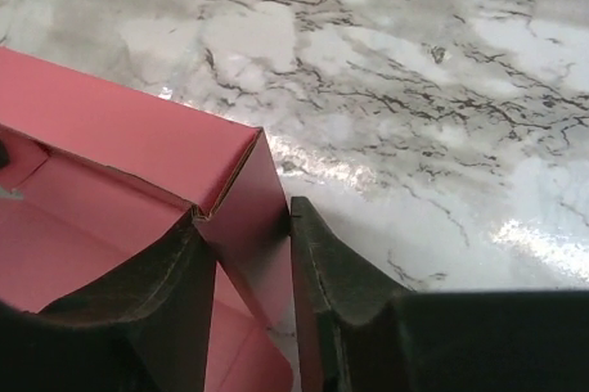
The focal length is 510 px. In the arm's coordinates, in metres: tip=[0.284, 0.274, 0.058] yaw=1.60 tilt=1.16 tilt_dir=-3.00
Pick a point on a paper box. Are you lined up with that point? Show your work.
Paper box: pixel (111, 161)
Going straight down, the gripper lands at: (252, 210)
Gap right in the picture ~ -0.018 m
Gap up in the picture ~ 0.006 m
Picture right, in the arm's axes = (cos(yaw), sin(yaw)) = (cos(1.60), sin(1.60)) = (-0.029, 1.000)
Picture up, in the arm's axes = (-sin(yaw), cos(yaw)) = (-1.000, -0.029)
Move = gap right * picture right + gap up * picture up = -0.018 * (-0.029, 1.000) + 0.006 * (-1.000, -0.029) = (-0.005, -0.018) m
New position = tip + move = (0.284, 0.274) + (-0.005, -0.018) = (0.279, 0.256) m
Distance to move = sqrt((-0.005)**2 + (-0.018)**2) = 0.019 m
Lined up (within 0.02 m)? 0.019 < 0.02, so yes
